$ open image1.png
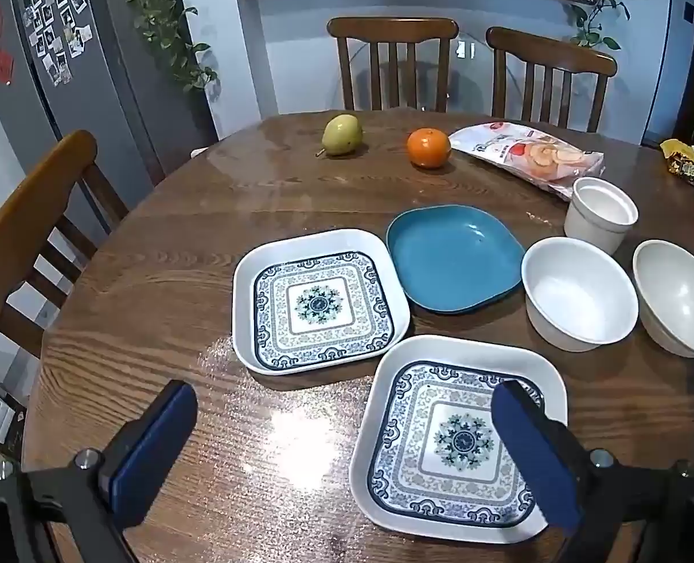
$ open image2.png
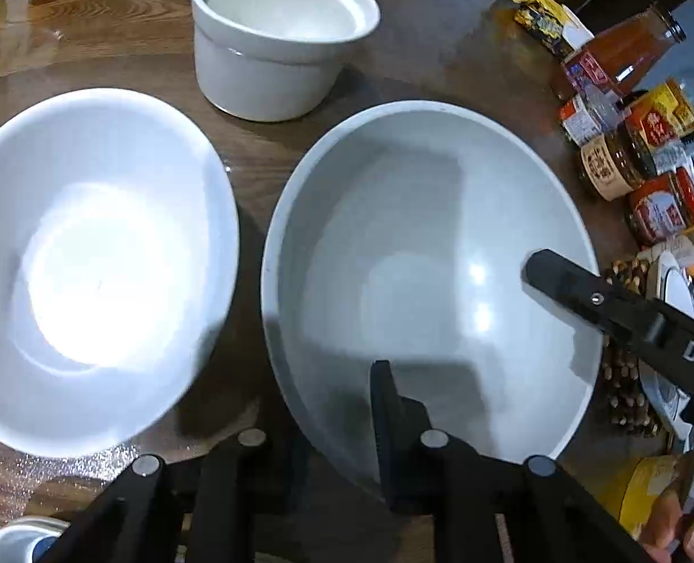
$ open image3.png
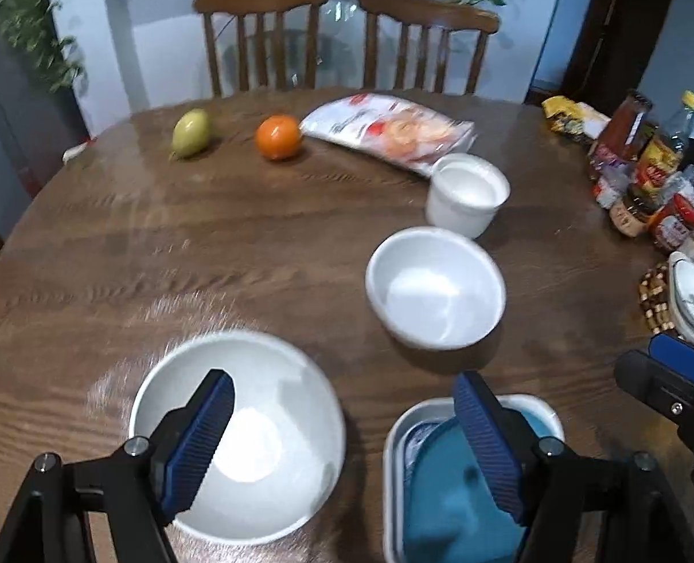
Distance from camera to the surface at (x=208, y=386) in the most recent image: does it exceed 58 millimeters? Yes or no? Yes.
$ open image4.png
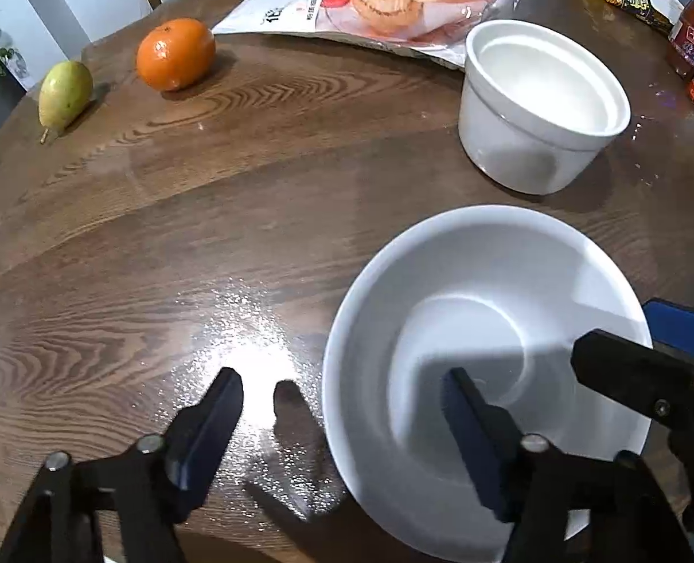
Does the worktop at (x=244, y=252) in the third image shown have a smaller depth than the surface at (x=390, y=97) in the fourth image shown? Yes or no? No.
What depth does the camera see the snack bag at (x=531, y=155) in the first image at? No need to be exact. About 397 millimeters.
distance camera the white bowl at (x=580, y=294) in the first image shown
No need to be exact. About 288 millimeters.
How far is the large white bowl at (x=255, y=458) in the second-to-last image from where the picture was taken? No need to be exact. About 236 millimeters.
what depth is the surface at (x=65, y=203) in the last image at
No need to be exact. About 194 millimeters.
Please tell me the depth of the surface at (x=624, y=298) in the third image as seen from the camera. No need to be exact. About 345 millimeters.
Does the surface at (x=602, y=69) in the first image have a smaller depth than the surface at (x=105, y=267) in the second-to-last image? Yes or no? No.
